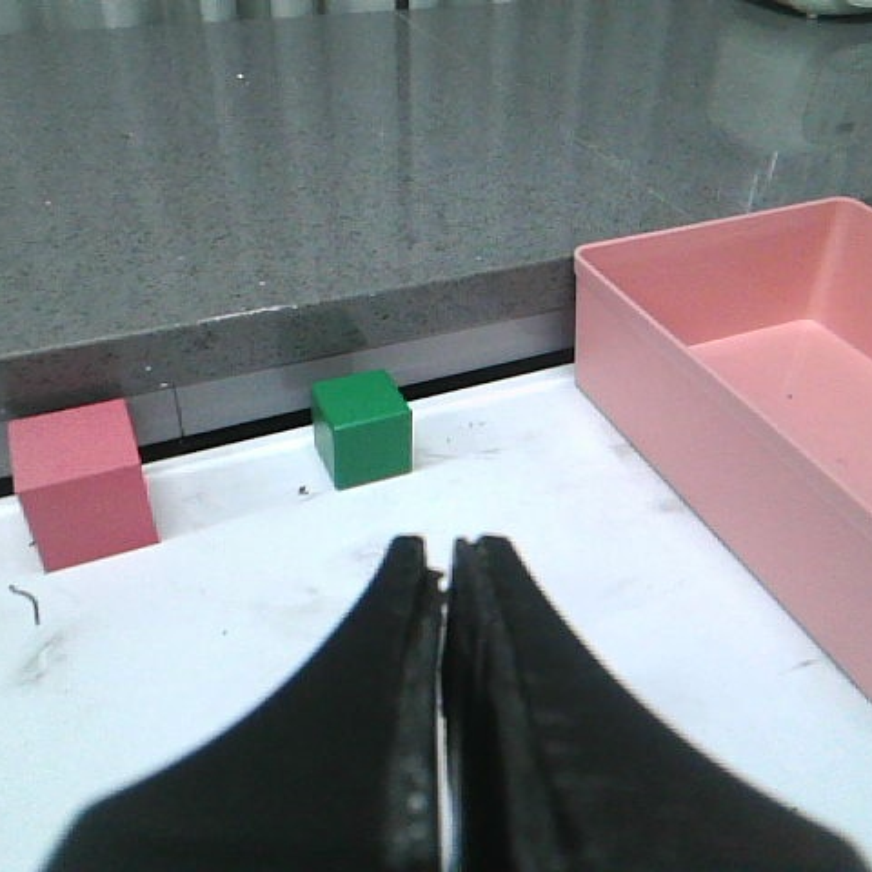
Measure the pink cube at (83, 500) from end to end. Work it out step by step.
Actual span ≈ 8.1 cm
Endpoints: (62, 411), (97, 557)
Span in pixels = √((97 - 62)² + (557 - 411)²) = 150 px
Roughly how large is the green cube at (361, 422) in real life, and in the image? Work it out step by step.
Actual span ≈ 6.5 cm
Endpoints: (351, 374), (374, 479)
Span in pixels = √((374 - 351)² + (479 - 374)²) = 107 px
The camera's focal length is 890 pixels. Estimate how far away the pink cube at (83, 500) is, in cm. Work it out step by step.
Depth = focal length × actual span / span in pixels = 890 × 8.1 / 150 = 48.1 cm
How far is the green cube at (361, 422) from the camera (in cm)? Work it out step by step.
Depth = focal length × actual span / span in pixels = 890 × 6.5 / 107 = 54.1 cm
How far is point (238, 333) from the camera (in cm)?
51.5
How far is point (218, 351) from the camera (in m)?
0.517
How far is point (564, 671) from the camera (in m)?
0.080
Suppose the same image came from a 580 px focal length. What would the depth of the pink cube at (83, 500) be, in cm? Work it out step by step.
Depth = focal length × actual span / span in pixels = 580 × 8.1 / 150 = 31.3 cm
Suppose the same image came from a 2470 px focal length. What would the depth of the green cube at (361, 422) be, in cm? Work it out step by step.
Depth = focal length × actual span / span in pixels = 2470 × 6.5 / 107 = 150.0 cm
